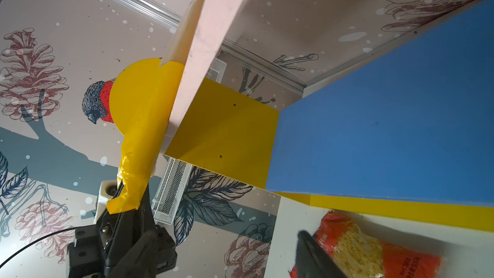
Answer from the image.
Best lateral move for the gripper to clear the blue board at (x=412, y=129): left.
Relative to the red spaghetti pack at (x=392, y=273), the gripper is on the left.
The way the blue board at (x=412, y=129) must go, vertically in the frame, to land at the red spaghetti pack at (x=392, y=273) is down.
